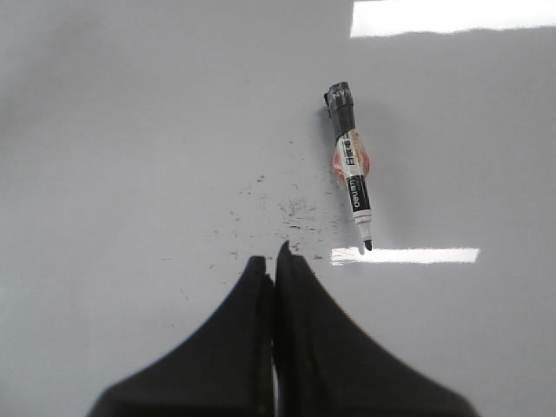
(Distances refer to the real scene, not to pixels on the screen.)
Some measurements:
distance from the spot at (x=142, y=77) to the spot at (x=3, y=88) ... 12.8 cm
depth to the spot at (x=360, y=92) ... 37.2 cm
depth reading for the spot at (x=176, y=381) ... 6.1 cm
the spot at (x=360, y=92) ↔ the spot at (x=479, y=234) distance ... 15.3 cm
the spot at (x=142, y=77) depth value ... 38.6 cm
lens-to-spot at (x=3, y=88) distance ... 39.1 cm
